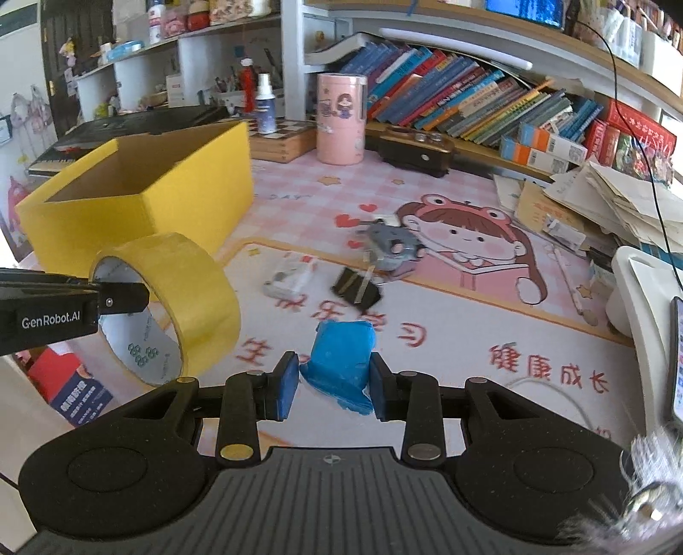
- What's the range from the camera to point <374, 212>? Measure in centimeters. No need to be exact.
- 41 centimeters
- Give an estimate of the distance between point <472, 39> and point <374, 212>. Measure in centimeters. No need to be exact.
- 53 centimeters
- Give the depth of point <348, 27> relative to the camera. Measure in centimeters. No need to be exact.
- 67 centimeters
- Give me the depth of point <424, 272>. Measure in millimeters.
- 320 millimeters
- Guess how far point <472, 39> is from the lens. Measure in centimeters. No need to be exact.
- 50 centimeters
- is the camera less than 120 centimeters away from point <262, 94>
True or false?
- true
